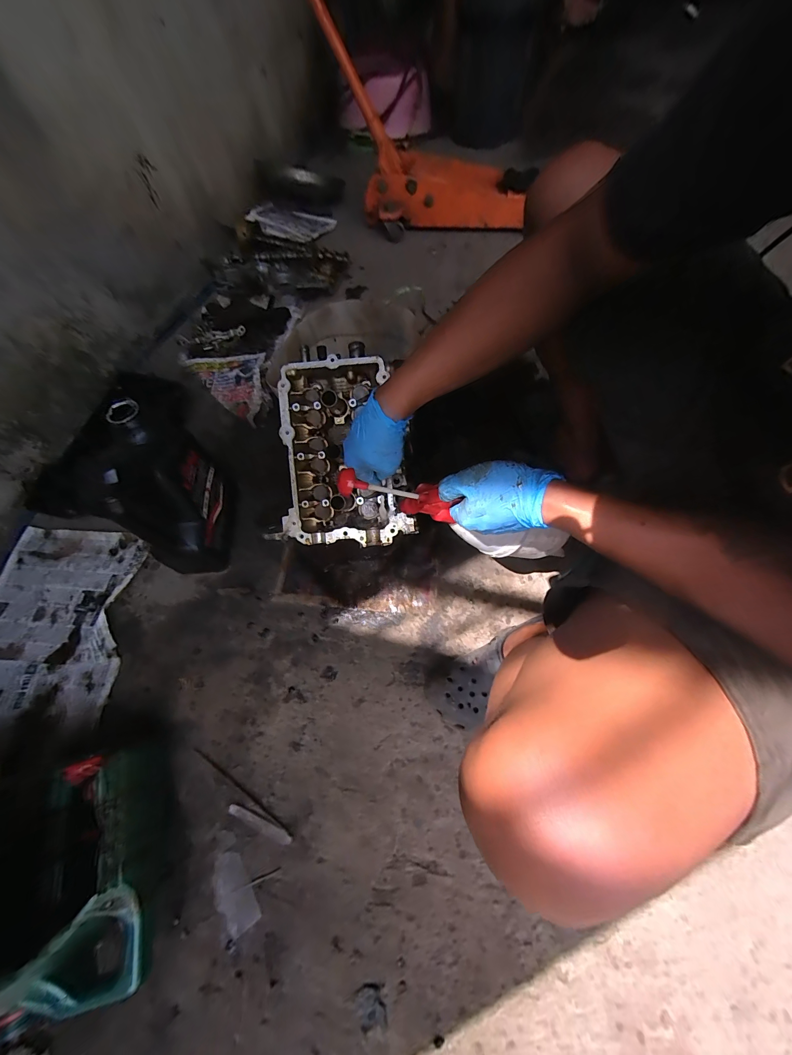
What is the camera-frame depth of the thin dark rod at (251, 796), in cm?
54.4
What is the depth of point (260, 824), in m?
0.526
